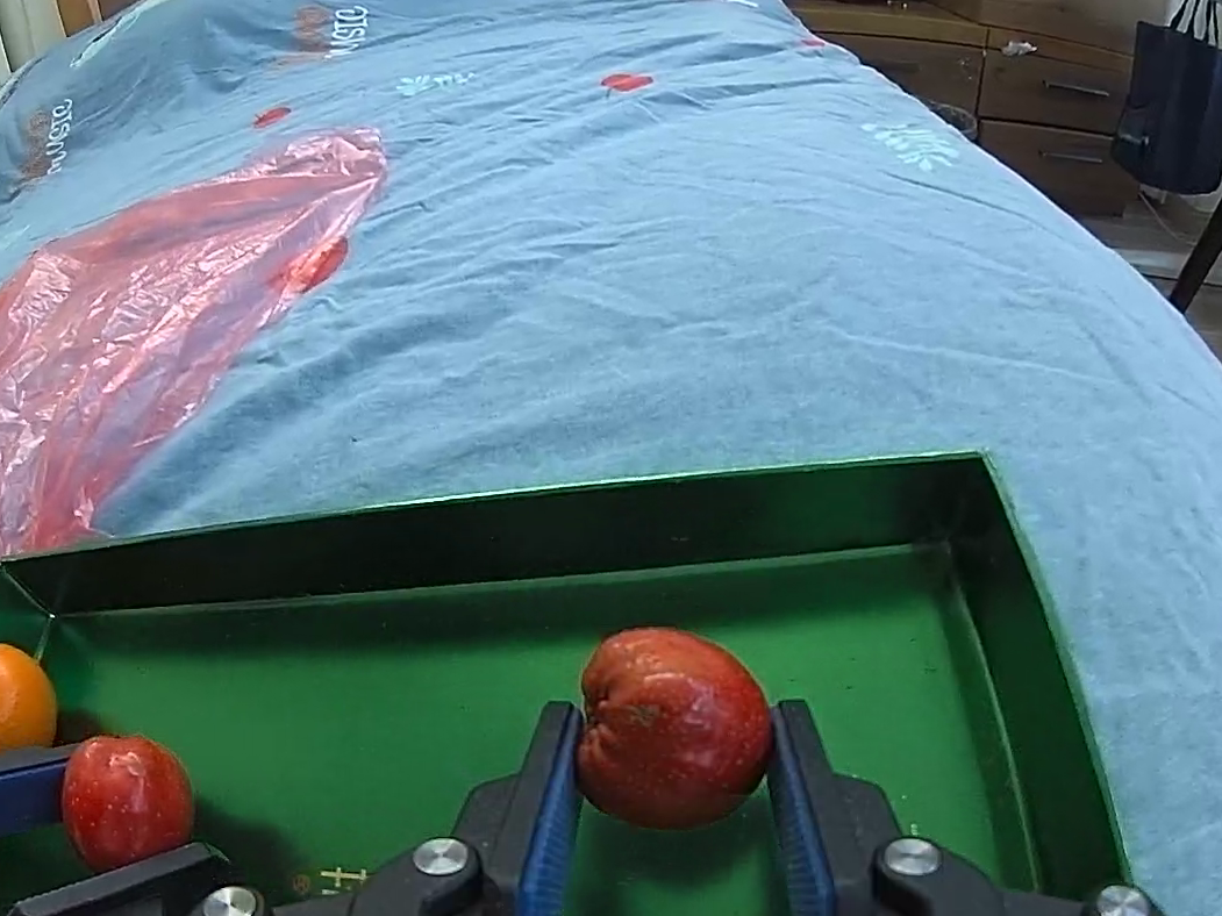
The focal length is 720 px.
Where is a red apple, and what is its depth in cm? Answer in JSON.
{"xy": [678, 718], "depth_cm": 10.2}
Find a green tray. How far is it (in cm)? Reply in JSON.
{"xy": [335, 677], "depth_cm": 16.2}
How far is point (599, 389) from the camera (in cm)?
21.8
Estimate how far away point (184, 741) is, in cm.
15.2
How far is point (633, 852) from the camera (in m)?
0.134
